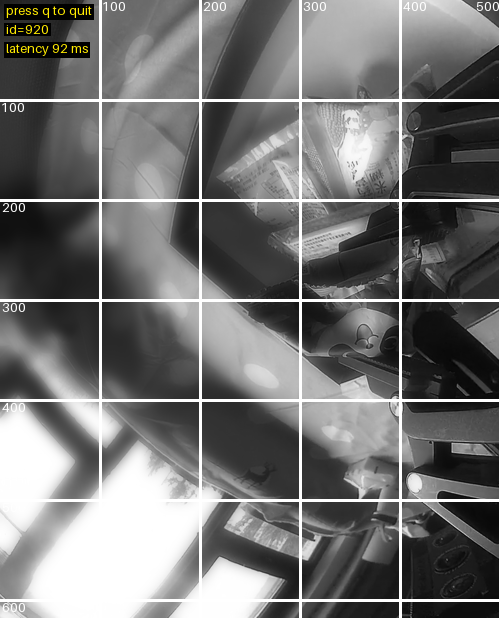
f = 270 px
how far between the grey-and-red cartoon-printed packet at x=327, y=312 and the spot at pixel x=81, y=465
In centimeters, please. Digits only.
133.0
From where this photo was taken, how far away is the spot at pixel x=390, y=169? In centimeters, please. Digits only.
10.6
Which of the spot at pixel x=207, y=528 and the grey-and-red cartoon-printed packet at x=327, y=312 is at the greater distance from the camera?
spot at pixel x=207, y=528
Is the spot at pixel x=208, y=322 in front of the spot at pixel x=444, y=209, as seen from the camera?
Nope
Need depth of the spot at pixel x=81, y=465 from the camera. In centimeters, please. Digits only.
88.6
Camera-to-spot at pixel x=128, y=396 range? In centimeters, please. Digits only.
54.7
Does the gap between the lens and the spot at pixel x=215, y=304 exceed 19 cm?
Yep
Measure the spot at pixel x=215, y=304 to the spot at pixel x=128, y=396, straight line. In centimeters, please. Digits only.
35.1
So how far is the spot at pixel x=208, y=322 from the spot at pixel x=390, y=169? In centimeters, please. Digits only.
35.6
